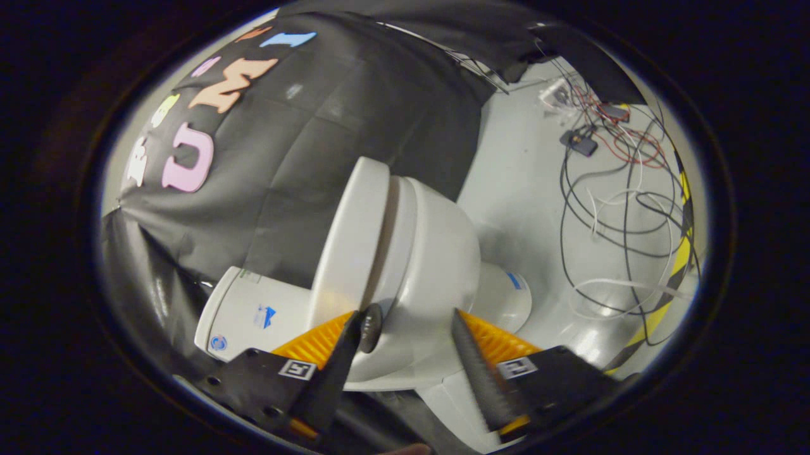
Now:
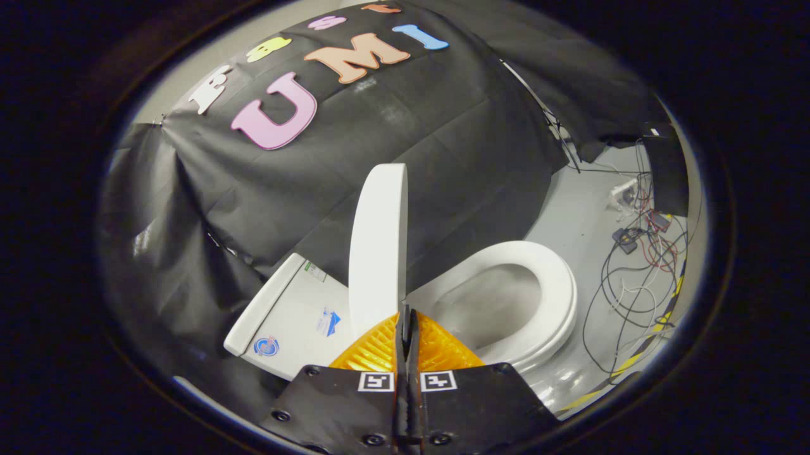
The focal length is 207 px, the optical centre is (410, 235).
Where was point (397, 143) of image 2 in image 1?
[285, 138]
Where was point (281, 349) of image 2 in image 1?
[229, 343]
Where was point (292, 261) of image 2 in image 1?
[229, 273]
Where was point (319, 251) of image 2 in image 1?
[264, 258]
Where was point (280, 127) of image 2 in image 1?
[194, 170]
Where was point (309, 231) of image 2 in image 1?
[250, 244]
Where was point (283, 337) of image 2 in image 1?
[228, 333]
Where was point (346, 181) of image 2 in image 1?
[259, 188]
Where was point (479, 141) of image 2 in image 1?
[365, 102]
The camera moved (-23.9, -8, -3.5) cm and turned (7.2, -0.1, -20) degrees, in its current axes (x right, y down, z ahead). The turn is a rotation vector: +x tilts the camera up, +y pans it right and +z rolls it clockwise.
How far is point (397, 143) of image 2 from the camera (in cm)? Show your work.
In image 1: (285, 138)
Lens distortion: too large to triangulate
Depth by eye ≈ 62.4 cm
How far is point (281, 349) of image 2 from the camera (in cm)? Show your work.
In image 1: (229, 343)
Lens distortion: too large to triangulate
Depth by eye ≈ 24.9 cm
